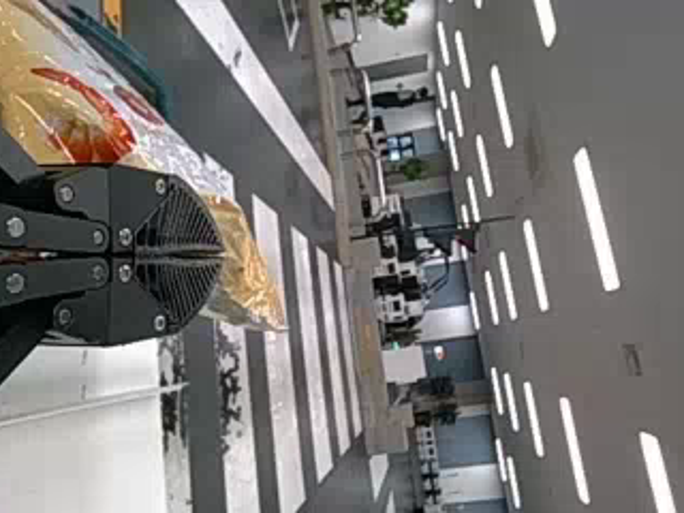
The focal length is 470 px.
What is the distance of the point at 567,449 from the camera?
6.079 m

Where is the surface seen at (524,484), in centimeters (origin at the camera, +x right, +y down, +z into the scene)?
(395.3, 493.3, 981.4)

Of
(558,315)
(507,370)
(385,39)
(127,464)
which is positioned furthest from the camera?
(385,39)

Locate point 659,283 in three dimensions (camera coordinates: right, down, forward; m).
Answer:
(2.173, 0.184, 3.061)

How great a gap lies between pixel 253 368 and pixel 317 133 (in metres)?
4.159

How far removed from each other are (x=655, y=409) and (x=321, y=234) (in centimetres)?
370.3

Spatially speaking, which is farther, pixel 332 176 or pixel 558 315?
pixel 332 176

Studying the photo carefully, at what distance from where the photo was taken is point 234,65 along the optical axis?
344.8 cm

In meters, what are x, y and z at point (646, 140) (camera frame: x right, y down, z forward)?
(2.021, -0.774, 2.965)

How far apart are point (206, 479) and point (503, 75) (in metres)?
6.407

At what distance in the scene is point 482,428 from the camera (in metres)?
13.454

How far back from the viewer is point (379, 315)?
30.343 ft

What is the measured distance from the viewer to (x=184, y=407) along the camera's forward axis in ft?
6.868

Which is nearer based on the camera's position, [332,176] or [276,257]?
[276,257]

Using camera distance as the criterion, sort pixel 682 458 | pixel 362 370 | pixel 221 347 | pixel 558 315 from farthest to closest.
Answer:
pixel 362 370 > pixel 558 315 > pixel 682 458 > pixel 221 347

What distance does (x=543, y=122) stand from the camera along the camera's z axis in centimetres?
508.5

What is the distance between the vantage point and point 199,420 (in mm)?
2193

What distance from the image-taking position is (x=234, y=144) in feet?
10.473

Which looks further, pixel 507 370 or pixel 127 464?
pixel 507 370

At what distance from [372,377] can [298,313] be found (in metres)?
3.395

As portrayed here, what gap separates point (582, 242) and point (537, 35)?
2.345 meters

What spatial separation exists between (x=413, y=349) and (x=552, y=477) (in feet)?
10.140

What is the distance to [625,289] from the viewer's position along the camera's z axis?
3.629 meters
